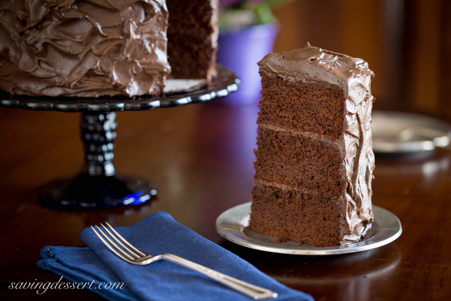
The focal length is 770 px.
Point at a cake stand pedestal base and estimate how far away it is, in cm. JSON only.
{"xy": [97, 172], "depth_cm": 77.9}
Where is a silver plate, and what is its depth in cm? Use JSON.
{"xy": [268, 242], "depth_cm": 63.5}
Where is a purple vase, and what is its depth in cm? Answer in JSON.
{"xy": [246, 58], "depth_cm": 119.1}
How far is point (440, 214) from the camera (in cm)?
71.2
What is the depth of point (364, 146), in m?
0.621
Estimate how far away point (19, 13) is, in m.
0.699
